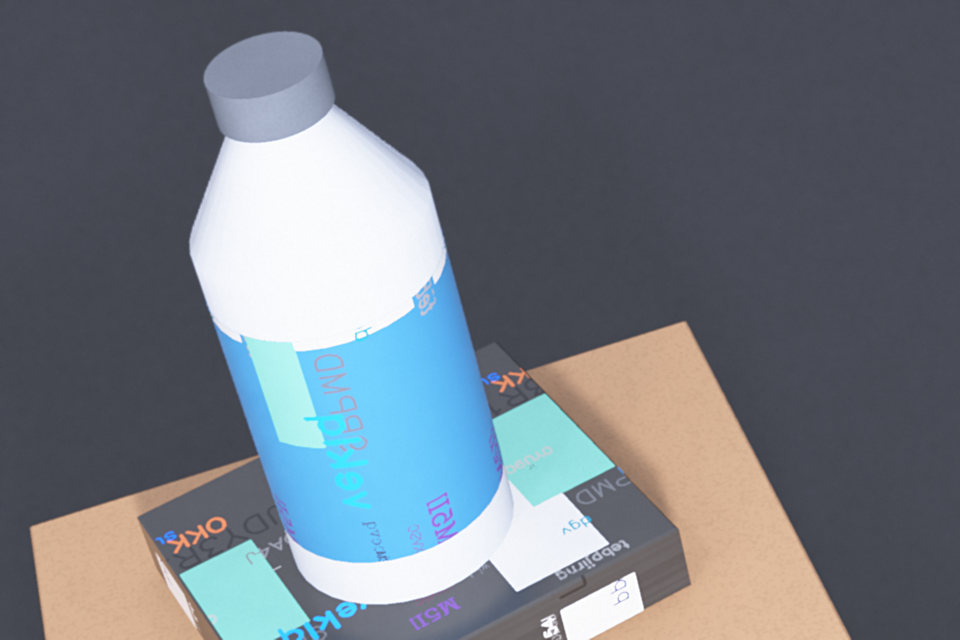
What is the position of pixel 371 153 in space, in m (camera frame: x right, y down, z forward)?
(-0.027, -0.042, 0.663)

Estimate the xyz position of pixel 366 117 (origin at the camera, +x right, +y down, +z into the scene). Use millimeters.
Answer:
(-55, -98, 1282)

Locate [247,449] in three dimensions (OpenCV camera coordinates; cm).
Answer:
(-9.6, 5.3, 109.5)

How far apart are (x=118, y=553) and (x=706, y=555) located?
17.9 centimetres

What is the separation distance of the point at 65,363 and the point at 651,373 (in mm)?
433

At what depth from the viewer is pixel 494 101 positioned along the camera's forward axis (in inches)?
49.96

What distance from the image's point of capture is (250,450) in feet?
3.589

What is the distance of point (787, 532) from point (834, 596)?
0.735 feet

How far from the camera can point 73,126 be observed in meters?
1.334

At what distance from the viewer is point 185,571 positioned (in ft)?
2.443

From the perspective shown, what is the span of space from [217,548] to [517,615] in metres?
0.097

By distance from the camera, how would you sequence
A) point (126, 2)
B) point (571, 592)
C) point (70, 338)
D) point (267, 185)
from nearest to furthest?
point (267, 185), point (571, 592), point (70, 338), point (126, 2)

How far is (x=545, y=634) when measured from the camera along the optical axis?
0.712 metres

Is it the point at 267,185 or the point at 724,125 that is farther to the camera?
the point at 724,125

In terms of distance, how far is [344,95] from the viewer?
1303mm

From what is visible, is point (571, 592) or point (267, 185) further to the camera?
point (571, 592)

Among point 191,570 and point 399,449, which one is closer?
point 399,449

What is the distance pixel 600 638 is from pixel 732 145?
0.510 metres

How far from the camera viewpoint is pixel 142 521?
0.767 metres

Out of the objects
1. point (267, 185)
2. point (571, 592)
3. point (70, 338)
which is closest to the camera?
point (267, 185)

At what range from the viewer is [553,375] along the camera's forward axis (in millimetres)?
817

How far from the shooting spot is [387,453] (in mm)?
686

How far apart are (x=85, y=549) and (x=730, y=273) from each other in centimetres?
40.3
